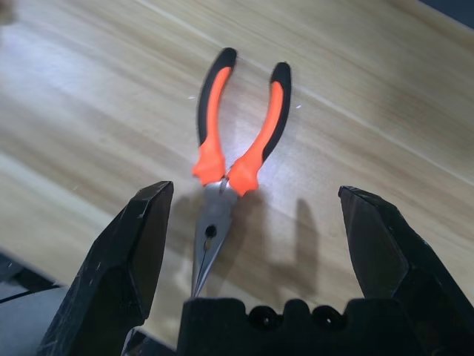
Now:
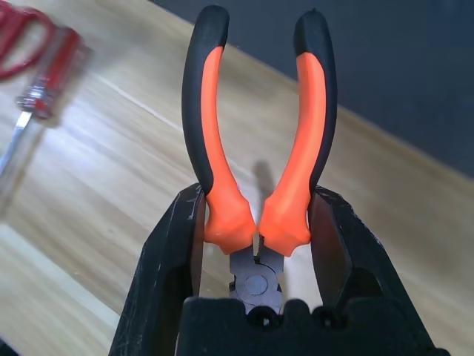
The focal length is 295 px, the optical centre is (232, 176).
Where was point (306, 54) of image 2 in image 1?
moved
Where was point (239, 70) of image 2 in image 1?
out of view
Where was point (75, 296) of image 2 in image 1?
[79, 212]
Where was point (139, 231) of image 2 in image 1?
[136, 137]
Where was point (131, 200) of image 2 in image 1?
[121, 105]
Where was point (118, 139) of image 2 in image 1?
[92, 34]
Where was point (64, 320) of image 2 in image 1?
[73, 236]
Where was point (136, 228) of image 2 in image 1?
[133, 135]
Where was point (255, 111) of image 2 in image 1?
out of view
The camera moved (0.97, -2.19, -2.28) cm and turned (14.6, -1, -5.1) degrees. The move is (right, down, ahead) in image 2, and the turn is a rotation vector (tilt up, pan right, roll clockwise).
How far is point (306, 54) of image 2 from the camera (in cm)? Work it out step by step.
Match in image 1: it moved, so can't triangulate
Estimated depth ≈ 10.7 cm
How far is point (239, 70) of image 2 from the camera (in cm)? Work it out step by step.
Match in image 1: out of view, so can't triangulate
Estimated depth ≈ 28.2 cm
